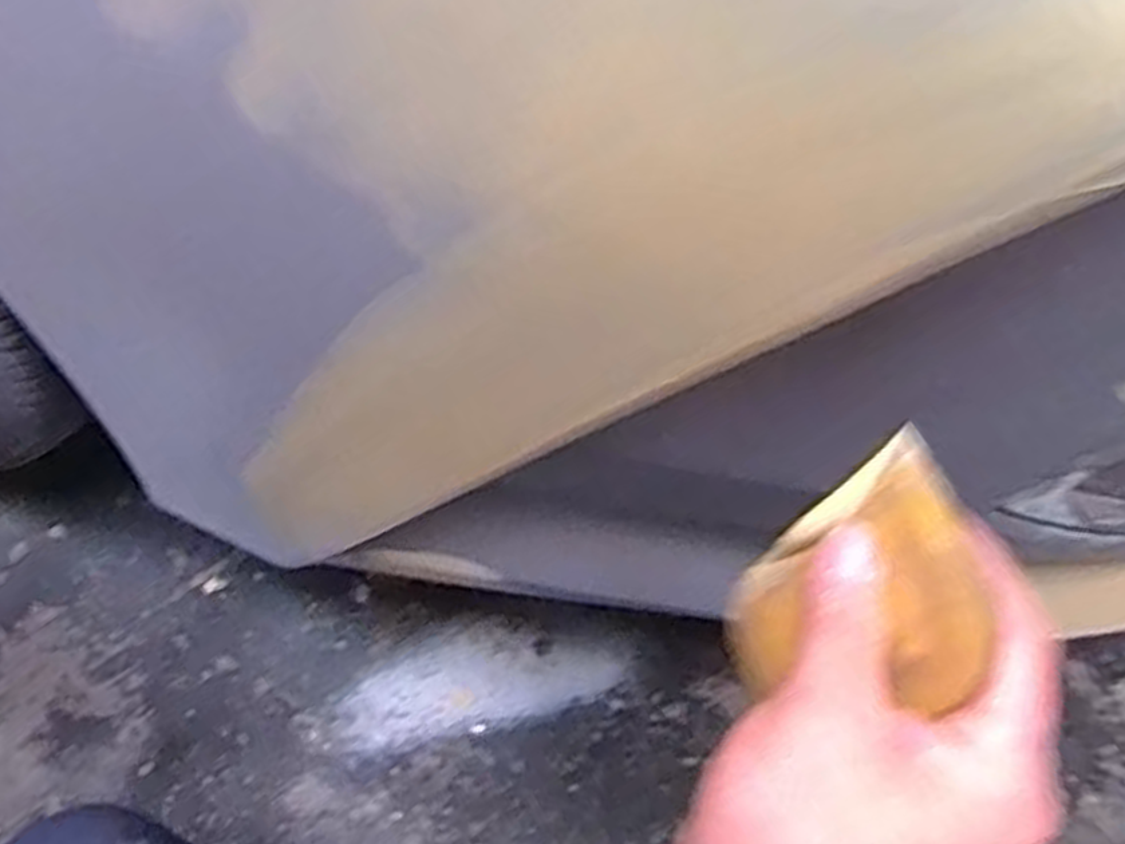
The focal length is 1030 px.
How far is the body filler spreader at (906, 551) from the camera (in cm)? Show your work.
Opposite edges: (909, 425), (909, 713)
True span ≈ 8.2 cm
Span in pixels = 713 - 425 = 288 px
Depth = focal length · true span / span in pixels = 1030 · 8.2 / 288 = 29.3 cm
